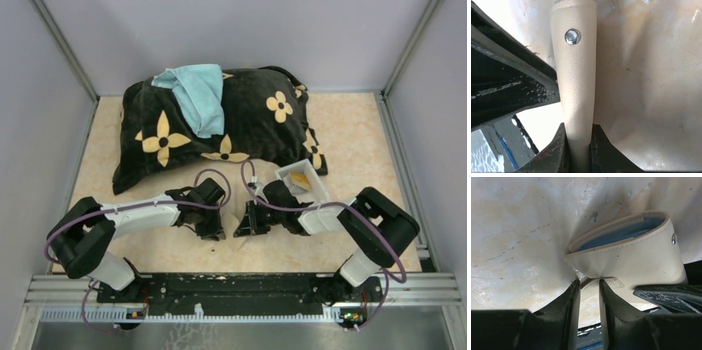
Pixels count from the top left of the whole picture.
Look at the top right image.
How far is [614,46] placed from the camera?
0.446 feet

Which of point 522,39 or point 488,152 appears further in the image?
point 488,152

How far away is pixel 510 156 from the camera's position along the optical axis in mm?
312

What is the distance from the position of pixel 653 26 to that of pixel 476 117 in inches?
4.56

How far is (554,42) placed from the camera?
107 millimetres

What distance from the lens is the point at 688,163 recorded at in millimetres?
115

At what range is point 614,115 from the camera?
148mm

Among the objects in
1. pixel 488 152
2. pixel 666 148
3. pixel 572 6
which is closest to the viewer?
pixel 572 6

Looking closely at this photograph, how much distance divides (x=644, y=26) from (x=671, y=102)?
4.1 centimetres

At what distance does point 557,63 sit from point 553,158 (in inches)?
1.71

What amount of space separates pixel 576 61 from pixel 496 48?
50mm

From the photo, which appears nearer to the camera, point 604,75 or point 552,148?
point 552,148

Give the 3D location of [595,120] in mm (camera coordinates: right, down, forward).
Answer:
(6, 24, 163)

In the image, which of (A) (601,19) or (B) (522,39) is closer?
(A) (601,19)

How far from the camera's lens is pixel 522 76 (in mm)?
145

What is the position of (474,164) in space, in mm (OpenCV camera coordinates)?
(-237, 166, 490)

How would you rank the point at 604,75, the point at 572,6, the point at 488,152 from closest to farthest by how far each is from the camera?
the point at 572,6, the point at 604,75, the point at 488,152

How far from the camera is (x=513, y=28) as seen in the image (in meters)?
0.23

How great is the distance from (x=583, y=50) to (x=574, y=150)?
0.04 m

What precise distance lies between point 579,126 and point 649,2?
68 mm

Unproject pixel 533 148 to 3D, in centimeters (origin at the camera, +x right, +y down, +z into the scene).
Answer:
(-5.8, 6.9, 25.6)

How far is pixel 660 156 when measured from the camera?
127mm

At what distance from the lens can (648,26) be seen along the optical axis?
0.12 meters
